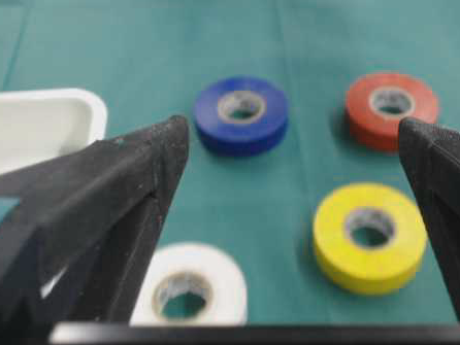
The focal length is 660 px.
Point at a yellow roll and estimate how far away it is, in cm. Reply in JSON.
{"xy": [331, 246], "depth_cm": 41.8}
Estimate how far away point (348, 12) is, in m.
0.647
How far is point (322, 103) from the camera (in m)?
0.548
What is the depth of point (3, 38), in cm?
60.4
